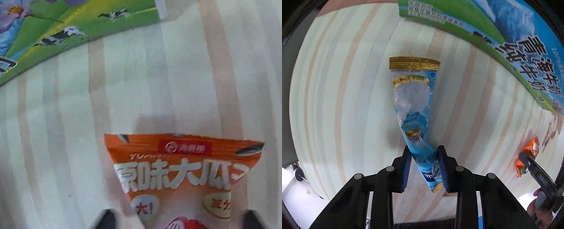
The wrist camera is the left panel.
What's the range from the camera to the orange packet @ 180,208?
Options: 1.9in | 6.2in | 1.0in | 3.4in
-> 3.4in
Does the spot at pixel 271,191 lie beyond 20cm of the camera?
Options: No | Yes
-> No
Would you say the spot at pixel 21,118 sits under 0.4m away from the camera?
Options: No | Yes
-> Yes
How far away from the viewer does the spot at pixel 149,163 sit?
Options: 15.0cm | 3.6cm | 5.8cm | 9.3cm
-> 9.3cm
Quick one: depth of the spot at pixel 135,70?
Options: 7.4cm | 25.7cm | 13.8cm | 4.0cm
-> 13.8cm
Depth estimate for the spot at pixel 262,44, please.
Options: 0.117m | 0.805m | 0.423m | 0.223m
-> 0.117m
